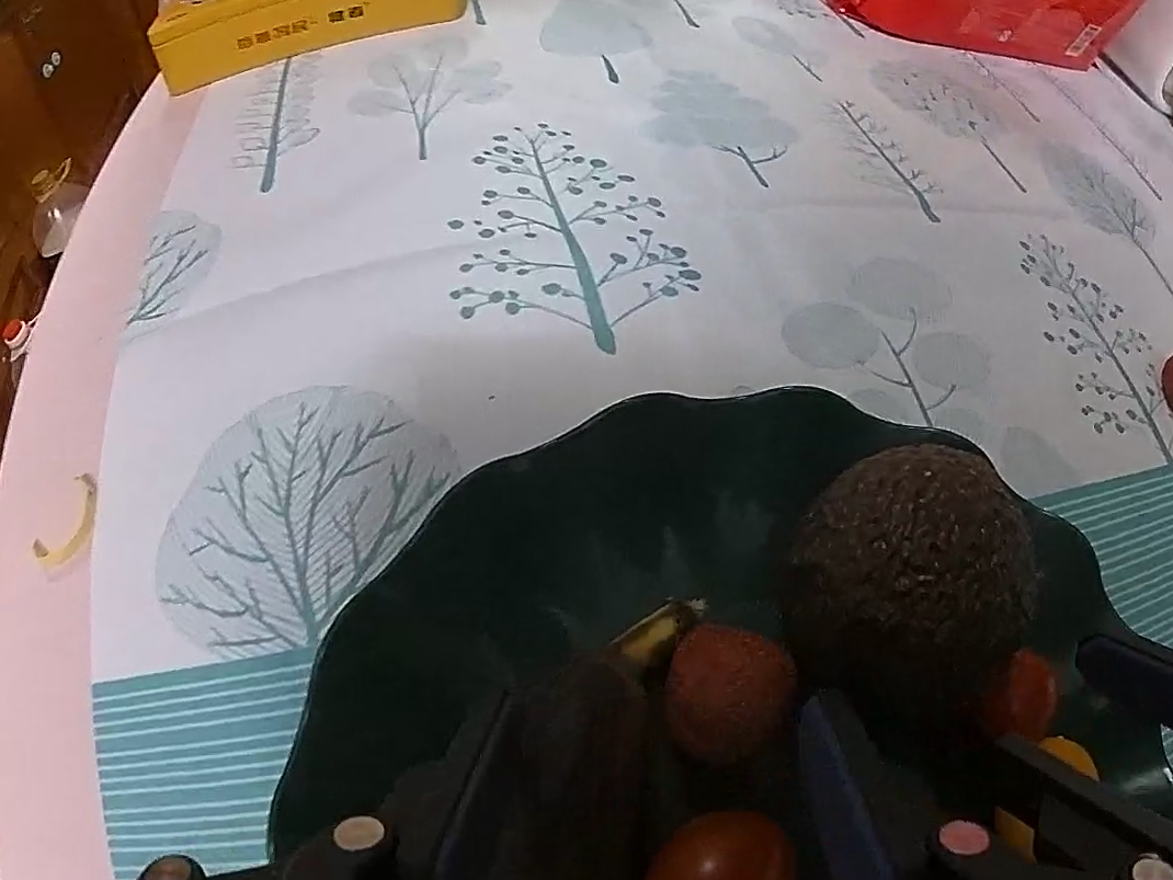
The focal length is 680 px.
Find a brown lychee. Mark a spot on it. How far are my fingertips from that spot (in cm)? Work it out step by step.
Where the fingertips would meet: pixel (651, 713), depth ≈ 13.1 cm
Brown lychee: pixel (727, 692), depth ≈ 13.5 cm
Forward = object depth - fingertip depth = 13.5 - 13.1 = 0.4 cm
Right of the fingertips ≈ 1.5 cm
Down from the fingertips ≈ -0.3 cm
Distance = √(forward² + right² + down²) = √(0.4² + 1.5² + (-0.3)²) = 1.6 cm
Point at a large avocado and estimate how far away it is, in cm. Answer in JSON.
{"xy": [909, 561], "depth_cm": 12.7}
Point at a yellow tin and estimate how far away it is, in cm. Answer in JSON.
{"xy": [311, 2], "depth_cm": 23.9}
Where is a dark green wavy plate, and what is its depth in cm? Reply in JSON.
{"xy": [546, 540], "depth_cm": 15.9}
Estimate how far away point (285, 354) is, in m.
0.191
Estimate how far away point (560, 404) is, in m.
0.195
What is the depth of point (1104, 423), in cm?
22.6
